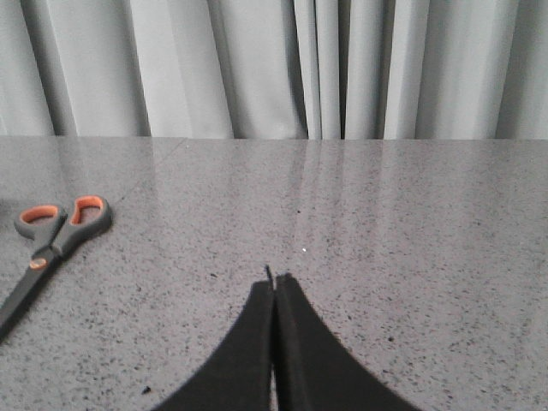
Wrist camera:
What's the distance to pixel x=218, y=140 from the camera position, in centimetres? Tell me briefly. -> From where the picture was taken, pixel x=218, y=140 is about 62.0 centimetres away.
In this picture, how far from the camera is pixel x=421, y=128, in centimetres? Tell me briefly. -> From where the picture was taken, pixel x=421, y=128 is about 64.2 centimetres away.
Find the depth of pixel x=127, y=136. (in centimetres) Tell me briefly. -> The distance between the lens and pixel x=127, y=136 is 65.0 centimetres.
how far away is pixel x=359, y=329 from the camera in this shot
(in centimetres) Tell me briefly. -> Along the camera's viewing axis, pixel x=359, y=329 is 24.4 centimetres out.
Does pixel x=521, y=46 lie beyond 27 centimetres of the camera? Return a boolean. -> true
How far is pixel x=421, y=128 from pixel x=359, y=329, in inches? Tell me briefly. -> The real-world distance between pixel x=421, y=128 and pixel x=359, y=329 is approximately 18.5 inches.
